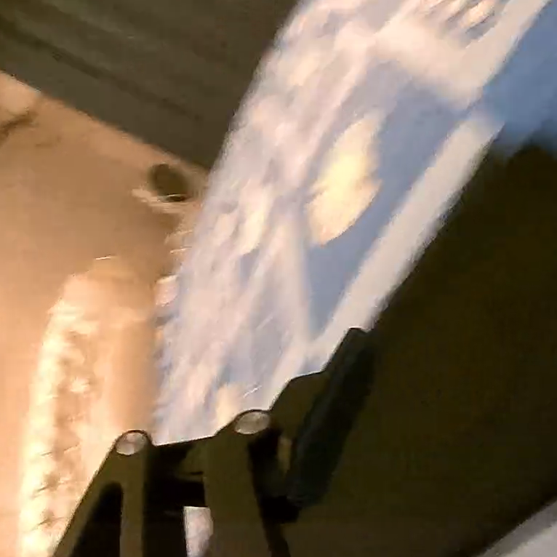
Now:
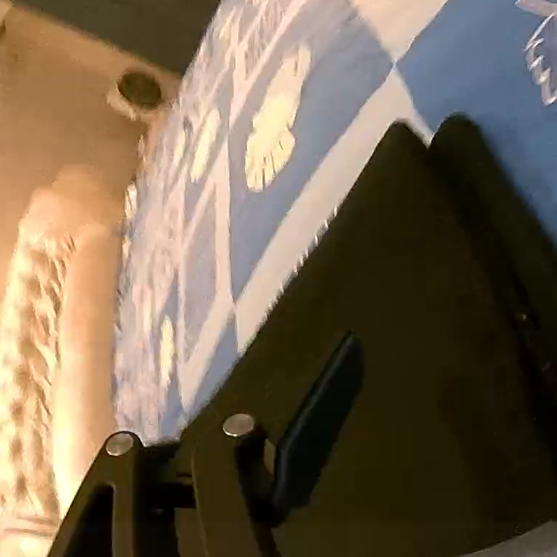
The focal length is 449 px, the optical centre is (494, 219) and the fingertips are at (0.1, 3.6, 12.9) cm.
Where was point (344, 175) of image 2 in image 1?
[425, 213]
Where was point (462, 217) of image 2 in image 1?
out of view
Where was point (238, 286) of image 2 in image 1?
[313, 332]
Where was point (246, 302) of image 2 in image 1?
[323, 343]
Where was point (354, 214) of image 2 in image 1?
[442, 242]
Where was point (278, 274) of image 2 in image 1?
[360, 313]
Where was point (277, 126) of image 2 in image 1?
[345, 185]
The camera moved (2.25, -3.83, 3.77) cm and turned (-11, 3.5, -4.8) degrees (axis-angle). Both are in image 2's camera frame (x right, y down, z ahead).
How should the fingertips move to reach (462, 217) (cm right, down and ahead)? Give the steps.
In image 1: out of view, so can't triangulate
Depth by eye ≈ 14.9 cm
Right of the camera = (x - centre x) × depth / focal length = (462 - 494) × 14.9 / 449 = -1.1 cm
Down from the camera = (y - centre y) × depth / focal length = (217 - 219) × 14.9 / 449 = -0.1 cm
Offset = (right, down, depth) - fingertips = (-1.1, -0.1, 14.9) - (0.1, 3.6, 12.9) = (-1.2, -3.7, 2.0) cm
Between the fingers? no
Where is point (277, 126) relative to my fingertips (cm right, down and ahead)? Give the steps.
In image 1: (345, 185)
Lens distortion: too large to triangulate
Depth by eye ≈ 30.3 cm
Right of the camera ≈ -16.2 cm
Down from the camera ≈ -6.9 cm
Offset = (right, down, depth) - fingertips = (-16.2, -6.9, 30.3) - (0.1, 3.6, 12.9) = (-16.3, -10.5, 17.4) cm
Between the fingers? no
